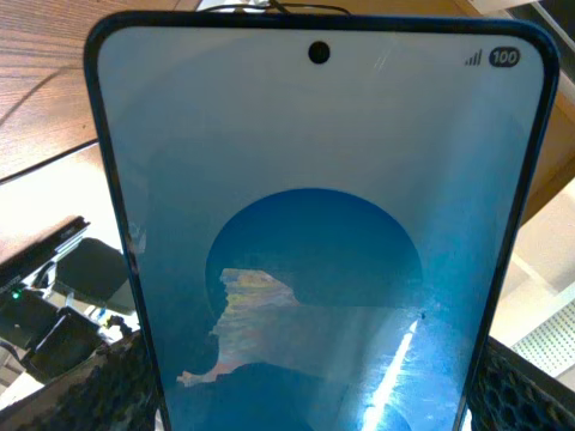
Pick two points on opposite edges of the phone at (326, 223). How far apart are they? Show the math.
Real size ≈ 7.7 cm
Edges: (117, 219), (516, 228)
Size in the image = sqrt((516 - 117)^2 + (228 - 219)^2) = 399 px
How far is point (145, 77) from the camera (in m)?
0.064
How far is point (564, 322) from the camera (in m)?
2.753
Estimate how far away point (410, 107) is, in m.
0.065
